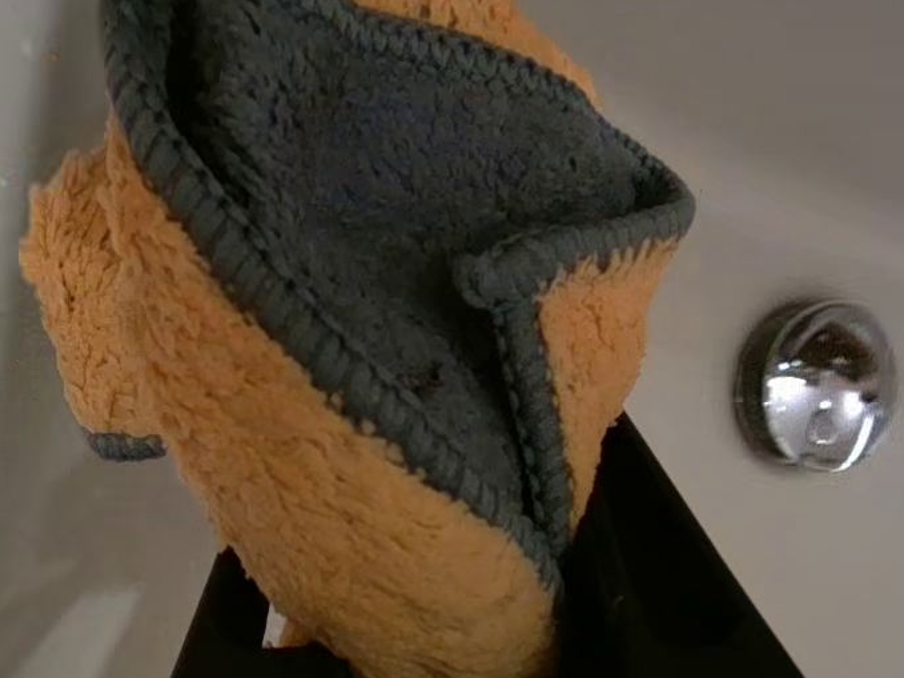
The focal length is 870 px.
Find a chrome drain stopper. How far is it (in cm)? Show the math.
Location: (816, 384)
Edge pixels: (814, 297), (814, 470)
Apparent size = 470 - 297 = 173 px
True size ≈ 6.5 cm
Depth = focal length · true size / apparent size = 870 · 6.5 / 173 = 32.7 cm
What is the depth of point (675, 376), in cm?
30.8
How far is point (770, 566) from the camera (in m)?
0.329
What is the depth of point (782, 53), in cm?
29.2
